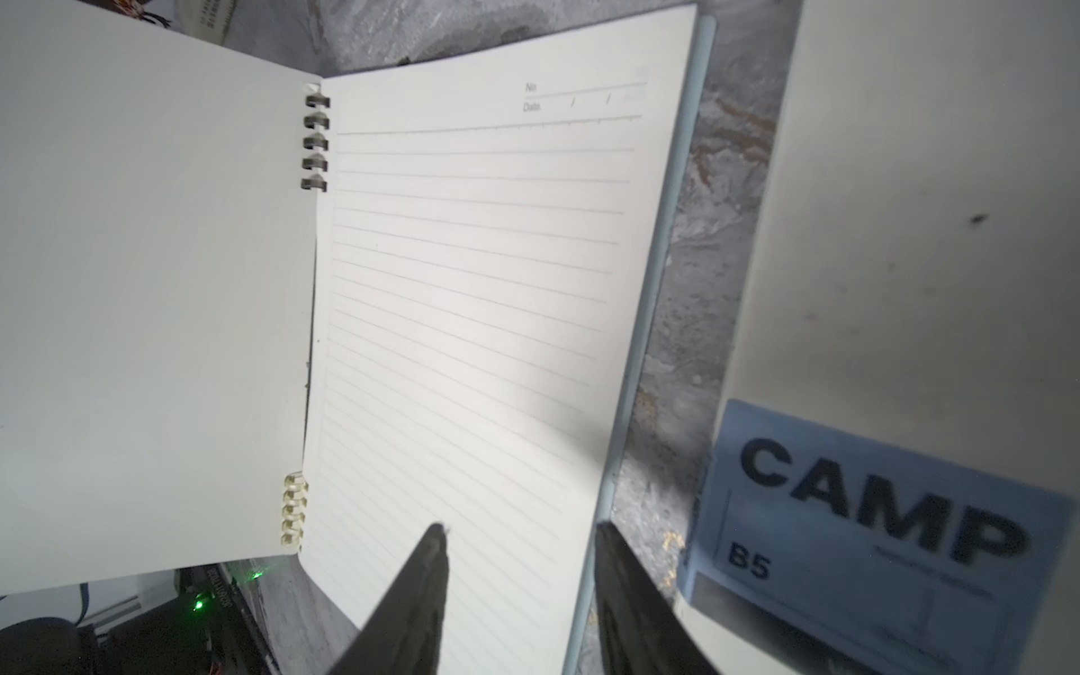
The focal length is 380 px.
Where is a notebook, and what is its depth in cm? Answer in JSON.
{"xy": [328, 282], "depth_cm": 21.1}
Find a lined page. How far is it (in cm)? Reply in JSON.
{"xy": [489, 202], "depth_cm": 14.3}
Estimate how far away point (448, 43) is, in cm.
15.3
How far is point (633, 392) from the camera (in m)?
0.116
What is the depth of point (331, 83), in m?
0.202
